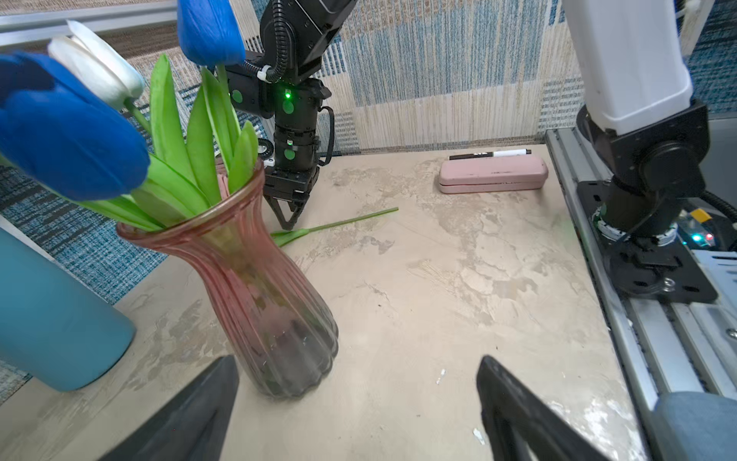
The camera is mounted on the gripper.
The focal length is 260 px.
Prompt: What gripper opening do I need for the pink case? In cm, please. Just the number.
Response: 6.3

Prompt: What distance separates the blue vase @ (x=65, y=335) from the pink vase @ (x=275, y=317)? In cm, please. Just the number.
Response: 30.7

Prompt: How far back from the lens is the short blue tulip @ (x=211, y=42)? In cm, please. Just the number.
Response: 14.4

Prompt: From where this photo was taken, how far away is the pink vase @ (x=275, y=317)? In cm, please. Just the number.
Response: 22.0

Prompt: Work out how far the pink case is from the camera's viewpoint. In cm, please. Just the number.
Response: 42.3

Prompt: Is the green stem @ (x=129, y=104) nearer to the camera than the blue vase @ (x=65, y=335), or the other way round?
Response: green stem

